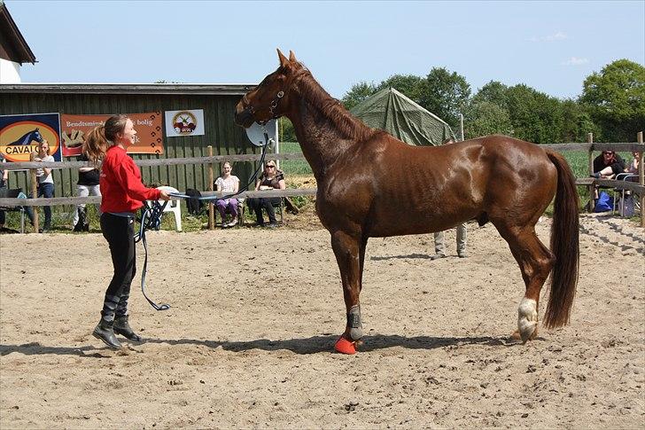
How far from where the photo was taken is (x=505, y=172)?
19.4 feet

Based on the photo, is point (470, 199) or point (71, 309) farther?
point (71, 309)

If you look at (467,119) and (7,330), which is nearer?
(7,330)

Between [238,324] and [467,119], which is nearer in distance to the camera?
[238,324]

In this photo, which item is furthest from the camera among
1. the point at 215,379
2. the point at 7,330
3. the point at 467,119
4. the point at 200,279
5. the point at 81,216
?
the point at 467,119

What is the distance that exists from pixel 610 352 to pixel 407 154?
2.15 metres

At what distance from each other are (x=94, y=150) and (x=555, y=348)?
13.2 ft

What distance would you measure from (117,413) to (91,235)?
30.2 ft

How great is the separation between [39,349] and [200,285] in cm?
292

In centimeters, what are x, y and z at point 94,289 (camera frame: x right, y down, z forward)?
(-276, 90, 904)

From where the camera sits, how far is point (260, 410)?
179 inches

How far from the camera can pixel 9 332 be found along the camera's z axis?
7.09 m

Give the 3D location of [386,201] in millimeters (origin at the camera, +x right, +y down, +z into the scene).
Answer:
(520, -108, 6047)

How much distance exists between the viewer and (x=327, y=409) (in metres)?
4.53

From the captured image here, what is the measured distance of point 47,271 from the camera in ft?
33.2

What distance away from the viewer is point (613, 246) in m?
10.5

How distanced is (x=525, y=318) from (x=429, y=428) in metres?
2.11

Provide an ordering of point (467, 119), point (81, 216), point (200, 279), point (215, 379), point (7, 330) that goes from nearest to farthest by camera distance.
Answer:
point (215, 379)
point (7, 330)
point (200, 279)
point (81, 216)
point (467, 119)

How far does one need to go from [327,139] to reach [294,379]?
2080mm

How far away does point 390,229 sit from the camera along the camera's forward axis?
614cm

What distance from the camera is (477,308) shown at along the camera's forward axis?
24.7 feet

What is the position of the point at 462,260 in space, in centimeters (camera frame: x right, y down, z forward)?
(189, 61, 1005)

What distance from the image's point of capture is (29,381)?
5.34 metres
